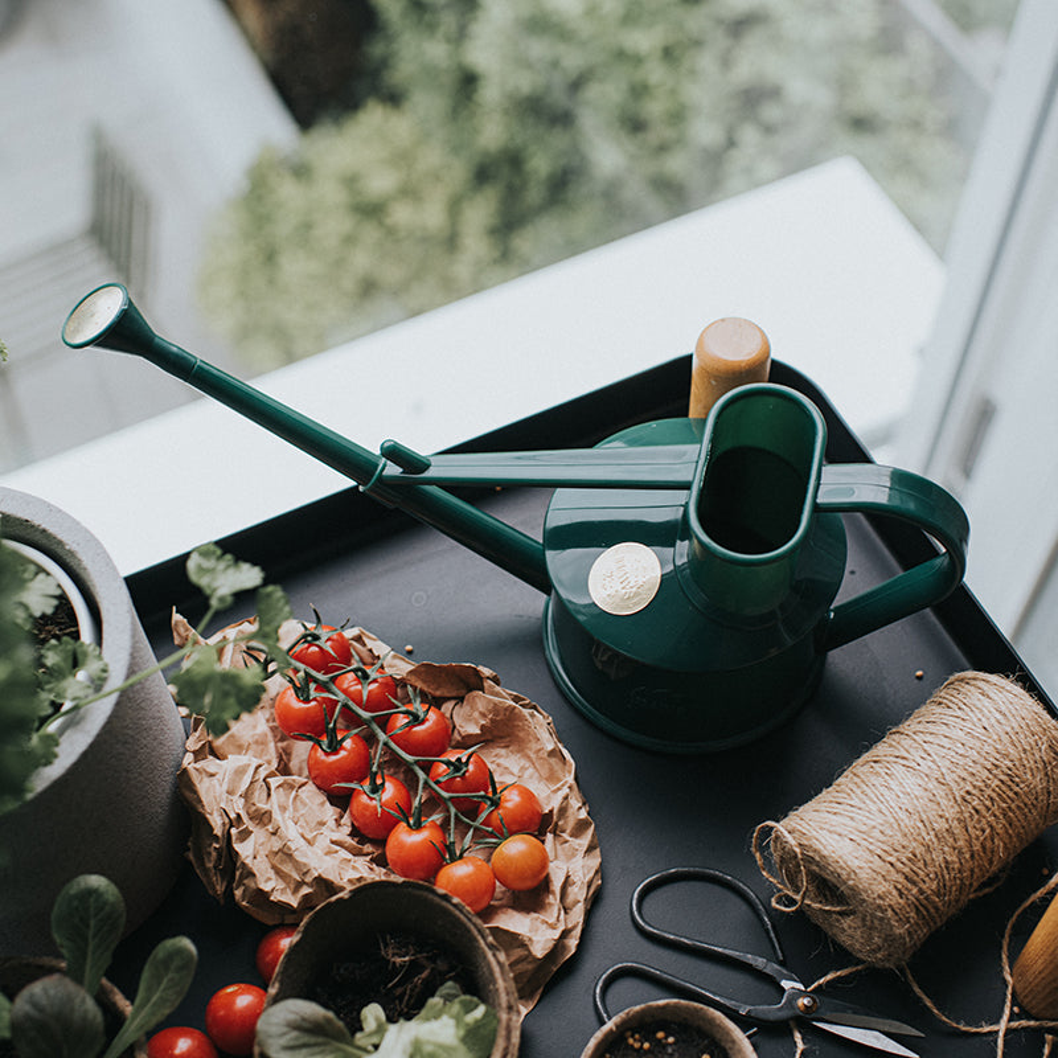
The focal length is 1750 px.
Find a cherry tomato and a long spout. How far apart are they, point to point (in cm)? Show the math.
Cherry tomato: pixel (378, 812), depth ≈ 71.1 cm
Long spout: pixel (304, 434), depth ≈ 67.7 cm
Difference in the image plane ≈ 15.4 cm
Depth difference = 71.1 − 67.7 = 3.4 cm
Distance = √(difference in the image plane² + depth difference²) = √(15.4² + 3.4²) = 15.8 cm
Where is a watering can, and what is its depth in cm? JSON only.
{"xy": [644, 541], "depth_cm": 71.1}
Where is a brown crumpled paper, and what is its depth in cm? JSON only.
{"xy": [316, 833], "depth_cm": 71.4}
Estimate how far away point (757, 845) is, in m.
0.733
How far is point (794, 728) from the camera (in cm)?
76.4
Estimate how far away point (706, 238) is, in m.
0.991
